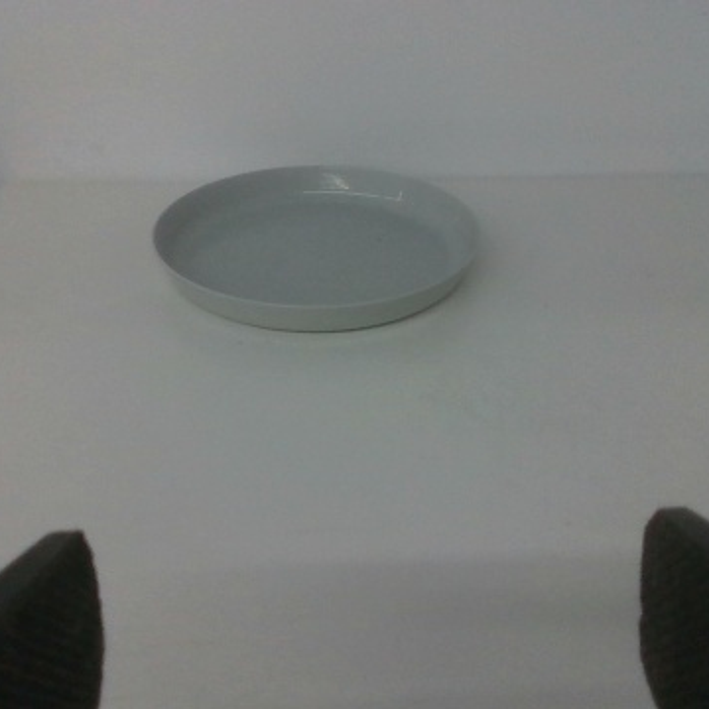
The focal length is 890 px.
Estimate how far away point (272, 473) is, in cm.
35.3
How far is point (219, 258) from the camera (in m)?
0.511
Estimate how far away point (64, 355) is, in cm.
42.7
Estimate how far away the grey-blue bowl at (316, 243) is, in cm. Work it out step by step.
Physical span ≈ 18.1 cm
Edges: (152, 249), (483, 249)
Apparent span = 483 − 152 = 331 px
Depth = focal length × physical span / apparent span = 890 × 18.1 / 331 = 48.7 cm
